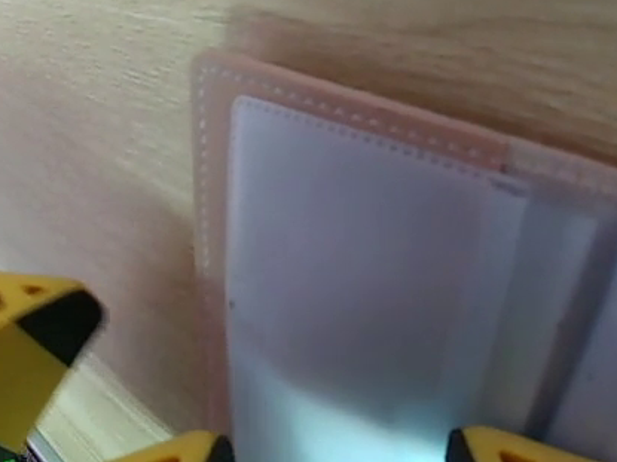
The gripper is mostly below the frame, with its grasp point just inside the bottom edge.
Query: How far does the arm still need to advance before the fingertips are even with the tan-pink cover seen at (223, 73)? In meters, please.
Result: 0.054m.
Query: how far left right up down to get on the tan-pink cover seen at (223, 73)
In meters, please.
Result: Left 0.023m, up 0.043m.
